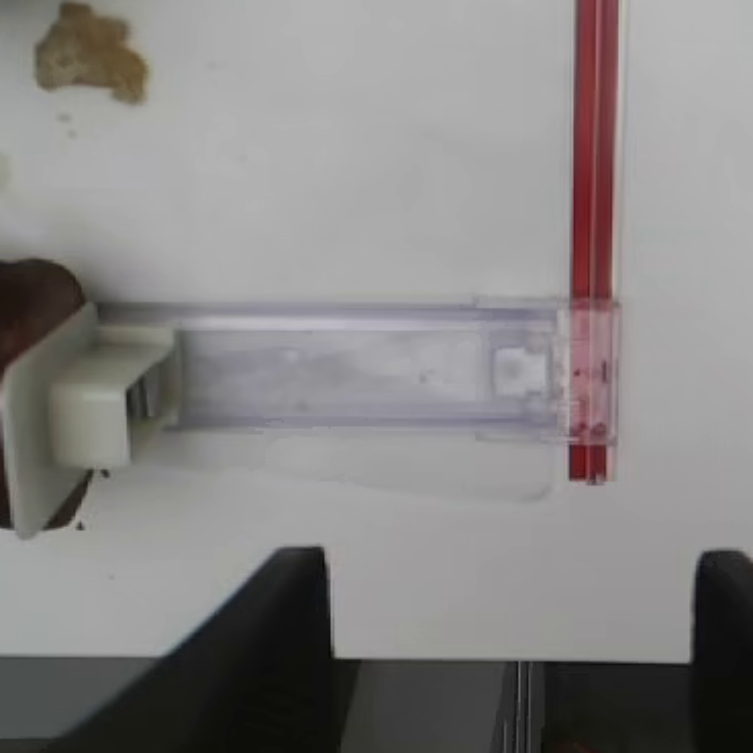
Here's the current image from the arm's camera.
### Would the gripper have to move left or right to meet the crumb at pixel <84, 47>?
It's left for the crumb at pixel <84, 47>.

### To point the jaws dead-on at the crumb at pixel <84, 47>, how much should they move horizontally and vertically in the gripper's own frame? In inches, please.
Move the gripper 4 in to the left and 2 in up.

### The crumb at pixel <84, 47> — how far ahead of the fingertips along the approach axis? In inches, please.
Roughly 6 in.

